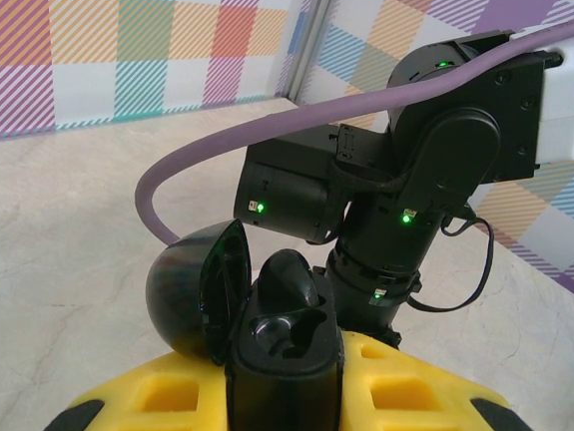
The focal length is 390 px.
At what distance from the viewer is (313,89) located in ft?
2.912

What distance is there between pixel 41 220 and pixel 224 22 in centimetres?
44.6

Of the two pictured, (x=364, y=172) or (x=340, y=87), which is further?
(x=340, y=87)

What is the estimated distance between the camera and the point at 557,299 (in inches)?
22.94

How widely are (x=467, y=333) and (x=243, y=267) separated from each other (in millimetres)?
458

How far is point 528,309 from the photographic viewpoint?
54.0 cm

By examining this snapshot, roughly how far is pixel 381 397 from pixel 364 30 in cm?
82.0

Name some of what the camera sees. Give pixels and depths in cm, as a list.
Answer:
- lid (197, 288): 7.0 cm
- black charging case (287, 369): 6.5 cm

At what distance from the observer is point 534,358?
1.542 feet

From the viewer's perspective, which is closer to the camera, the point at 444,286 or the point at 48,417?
the point at 48,417

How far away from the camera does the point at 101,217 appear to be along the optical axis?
0.426 meters

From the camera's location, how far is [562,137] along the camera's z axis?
0.180m

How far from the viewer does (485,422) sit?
5.7 cm

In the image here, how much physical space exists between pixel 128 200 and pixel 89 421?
43.6 centimetres

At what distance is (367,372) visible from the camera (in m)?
0.069

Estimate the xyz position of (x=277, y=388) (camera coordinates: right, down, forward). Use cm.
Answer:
(-0.2, 2.8, 6.4)

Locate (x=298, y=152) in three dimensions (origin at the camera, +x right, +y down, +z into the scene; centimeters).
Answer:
(0.7, -3.5, 21.7)

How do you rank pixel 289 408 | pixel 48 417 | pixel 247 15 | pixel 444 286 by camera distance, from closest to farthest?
pixel 289 408
pixel 48 417
pixel 444 286
pixel 247 15
